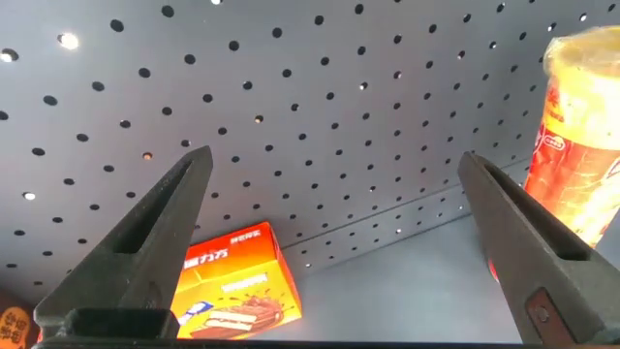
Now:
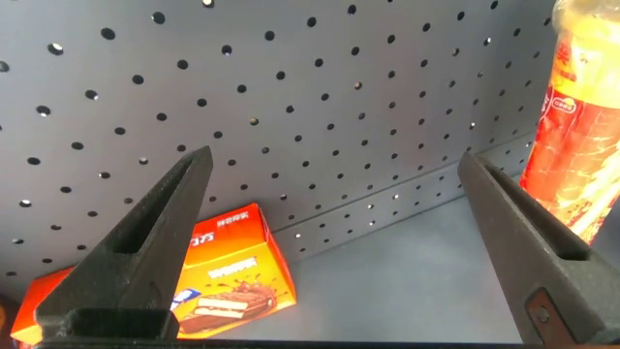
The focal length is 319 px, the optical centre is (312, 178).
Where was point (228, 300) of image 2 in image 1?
[238, 312]
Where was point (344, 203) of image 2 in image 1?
[350, 222]
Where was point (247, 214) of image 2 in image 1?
[259, 232]
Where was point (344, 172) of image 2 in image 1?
[350, 193]
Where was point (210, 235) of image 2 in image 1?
[224, 251]
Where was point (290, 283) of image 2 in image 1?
[296, 298]
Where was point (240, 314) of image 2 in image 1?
[248, 326]
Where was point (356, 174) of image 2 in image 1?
[361, 196]
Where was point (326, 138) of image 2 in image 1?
[335, 162]
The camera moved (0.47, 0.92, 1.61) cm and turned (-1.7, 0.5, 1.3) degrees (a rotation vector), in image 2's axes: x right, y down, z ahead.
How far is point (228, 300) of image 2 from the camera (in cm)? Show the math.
Match in image 1: (238, 312)
Lens distortion: small
Corrected for the turn = (238, 312) rotated by (1.7, -0.5, -1.3) degrees = (239, 303)
Disparity in x = 239 − 228 = 11 px
Pixels from centre = 239 − 312 = -73 px
Depth = (focal length × move right − pixels from centre × move ahead) ÷ disparity = (319 × 0.47 − (-73) × 1.61) ÷ 11 = (149.93 − (-117.53)) ÷ 11 = 267.46 ÷ 11 = 24.3 cm
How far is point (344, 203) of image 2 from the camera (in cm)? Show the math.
Match in image 1: (350, 222)
Lens distortion: small
Corrected for the turn = (350, 222) rotated by (1.7, -0.5, -1.3) degrees = (348, 212)
Disparity in y = 212 − 203 = 9 px, too small to triangulate
Depth ≈ 28.3 cm
